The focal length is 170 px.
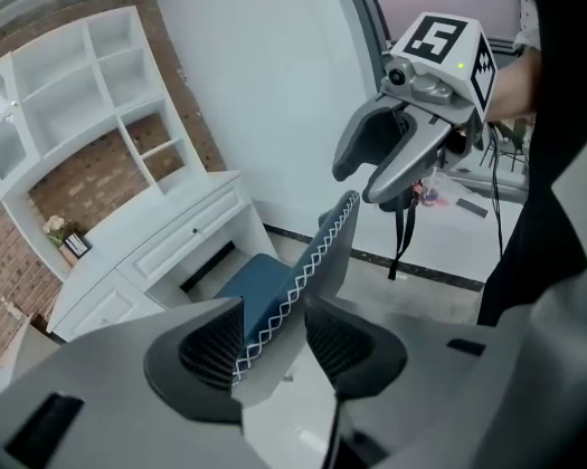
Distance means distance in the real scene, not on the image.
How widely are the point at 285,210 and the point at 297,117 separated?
653mm

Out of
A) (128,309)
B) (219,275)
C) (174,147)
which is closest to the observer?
(128,309)

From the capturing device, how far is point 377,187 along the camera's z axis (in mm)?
138

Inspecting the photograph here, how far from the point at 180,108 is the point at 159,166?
45.4cm

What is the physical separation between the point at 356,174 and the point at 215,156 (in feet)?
3.49

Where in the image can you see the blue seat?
(254, 285)

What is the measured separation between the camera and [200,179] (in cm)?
77.4

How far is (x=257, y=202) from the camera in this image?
53.19 inches

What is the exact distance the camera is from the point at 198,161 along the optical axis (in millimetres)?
814

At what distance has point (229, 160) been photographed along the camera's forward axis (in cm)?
118.8

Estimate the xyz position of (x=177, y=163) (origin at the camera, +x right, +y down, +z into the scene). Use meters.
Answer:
(-0.800, -0.485, 0.941)

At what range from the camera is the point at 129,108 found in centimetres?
43.6

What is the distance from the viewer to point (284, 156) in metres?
0.89

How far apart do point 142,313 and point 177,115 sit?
3.164ft

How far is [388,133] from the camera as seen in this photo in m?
0.16

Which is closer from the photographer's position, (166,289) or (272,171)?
(166,289)

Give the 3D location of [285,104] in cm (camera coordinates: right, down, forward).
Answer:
(-2.2, -60.7, 65.6)

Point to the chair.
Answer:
(323, 257)

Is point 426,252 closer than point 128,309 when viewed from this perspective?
No

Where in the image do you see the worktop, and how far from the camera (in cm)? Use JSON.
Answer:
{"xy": [160, 226], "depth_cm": 47.4}
